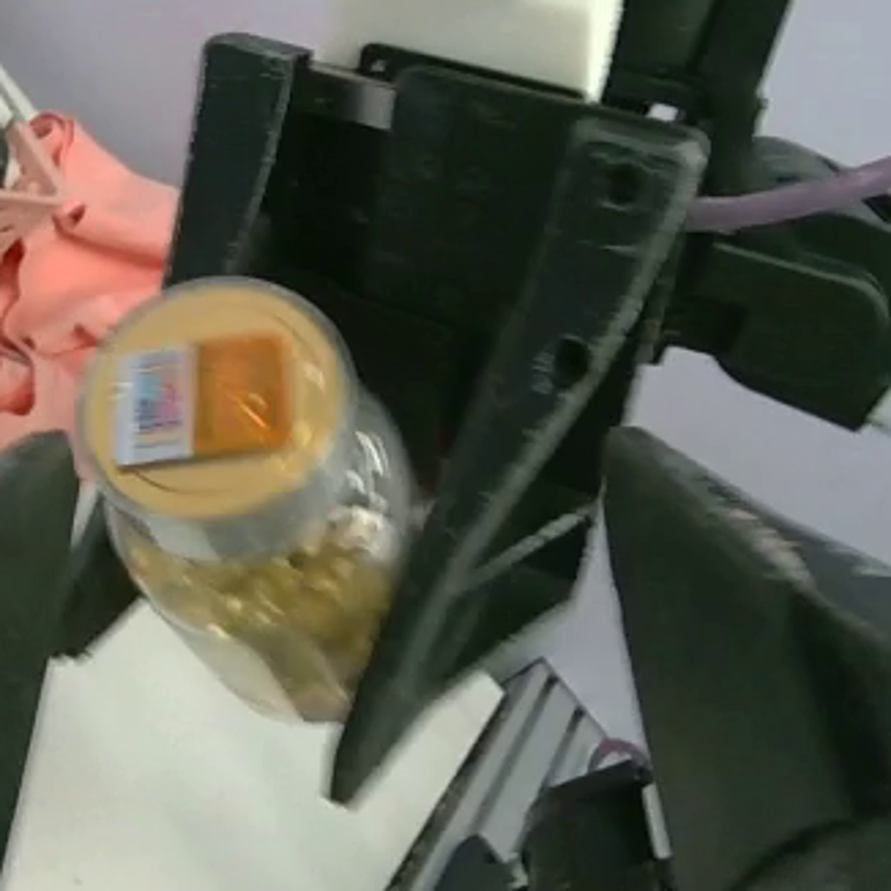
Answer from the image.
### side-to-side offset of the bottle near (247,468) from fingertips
That's 12 millimetres to the left.

